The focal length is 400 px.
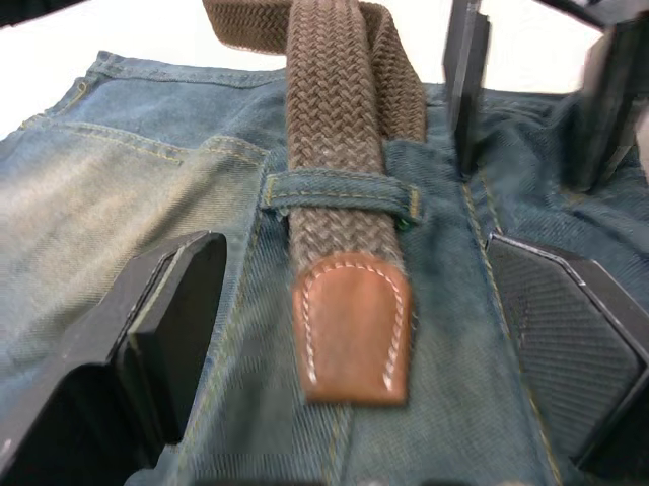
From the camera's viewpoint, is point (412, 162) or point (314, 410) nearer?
point (314, 410)

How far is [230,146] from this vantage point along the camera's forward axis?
189mm

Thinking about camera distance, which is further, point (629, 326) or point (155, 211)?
point (155, 211)

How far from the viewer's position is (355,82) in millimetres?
173

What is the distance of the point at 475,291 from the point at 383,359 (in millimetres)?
40

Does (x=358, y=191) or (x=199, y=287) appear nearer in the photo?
(x=199, y=287)

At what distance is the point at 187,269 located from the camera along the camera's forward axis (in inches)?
2.81

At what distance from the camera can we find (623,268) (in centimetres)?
12.3

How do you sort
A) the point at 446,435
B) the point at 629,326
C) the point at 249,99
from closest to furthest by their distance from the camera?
1. the point at 629,326
2. the point at 446,435
3. the point at 249,99

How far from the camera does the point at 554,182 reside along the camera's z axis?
0.151m

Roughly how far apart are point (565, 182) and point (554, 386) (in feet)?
0.337

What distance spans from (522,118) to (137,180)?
18.6 cm

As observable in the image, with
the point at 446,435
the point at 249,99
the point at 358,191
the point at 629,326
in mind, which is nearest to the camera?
the point at 629,326

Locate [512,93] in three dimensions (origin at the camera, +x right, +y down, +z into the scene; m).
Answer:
(0.095, -0.074, 0.199)

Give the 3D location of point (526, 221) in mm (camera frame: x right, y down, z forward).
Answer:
(72, -7, 140)

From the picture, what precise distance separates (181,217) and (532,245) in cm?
13.8

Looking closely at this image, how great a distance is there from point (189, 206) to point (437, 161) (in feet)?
0.360

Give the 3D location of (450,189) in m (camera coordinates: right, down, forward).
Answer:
(0.051, -0.021, 0.159)

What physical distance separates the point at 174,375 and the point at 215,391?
5.2 centimetres

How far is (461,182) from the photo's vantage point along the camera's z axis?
0.161 meters

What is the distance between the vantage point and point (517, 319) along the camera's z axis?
0.088 metres

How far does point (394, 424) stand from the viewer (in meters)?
0.099

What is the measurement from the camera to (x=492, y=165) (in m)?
0.163
